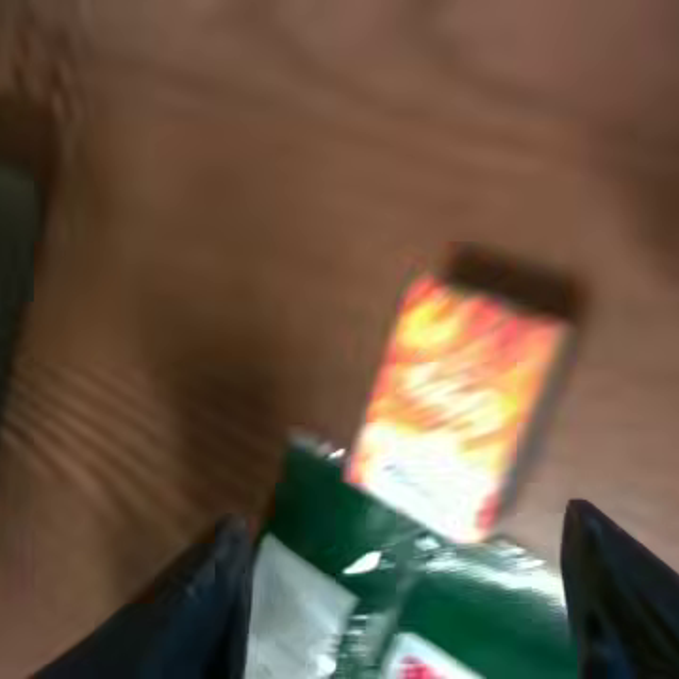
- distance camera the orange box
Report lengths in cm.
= 20
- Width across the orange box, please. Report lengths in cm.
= 5
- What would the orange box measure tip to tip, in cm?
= 8
